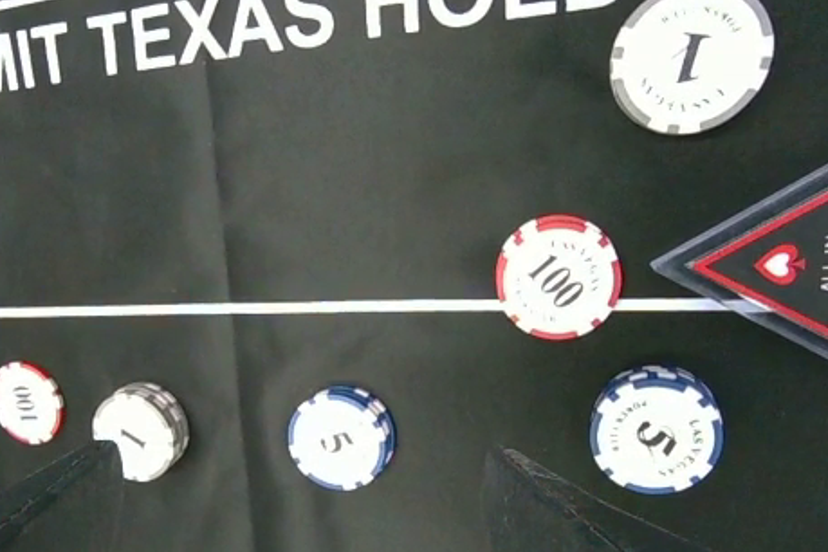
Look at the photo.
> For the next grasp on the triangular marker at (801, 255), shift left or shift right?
right
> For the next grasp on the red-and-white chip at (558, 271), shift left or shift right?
right
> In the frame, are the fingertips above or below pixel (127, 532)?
above
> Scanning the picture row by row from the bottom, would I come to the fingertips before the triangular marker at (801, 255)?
yes
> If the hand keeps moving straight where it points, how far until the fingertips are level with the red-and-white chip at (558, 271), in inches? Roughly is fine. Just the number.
4
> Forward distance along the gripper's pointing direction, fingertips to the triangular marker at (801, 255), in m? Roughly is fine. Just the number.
0.08
